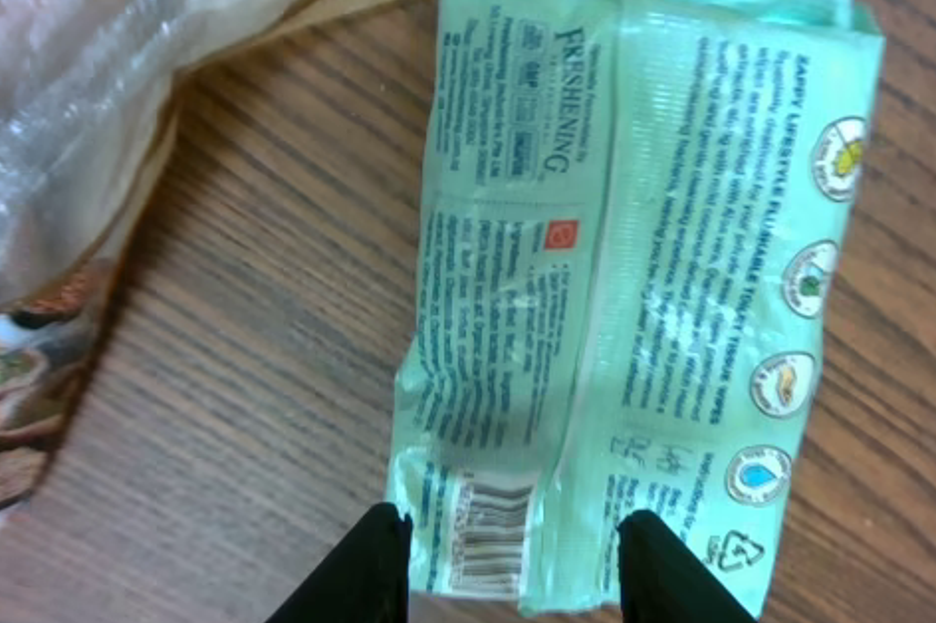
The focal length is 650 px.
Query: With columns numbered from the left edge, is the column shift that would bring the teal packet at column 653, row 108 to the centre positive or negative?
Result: negative
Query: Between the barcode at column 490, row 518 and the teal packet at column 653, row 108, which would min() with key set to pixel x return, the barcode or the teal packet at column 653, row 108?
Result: the barcode
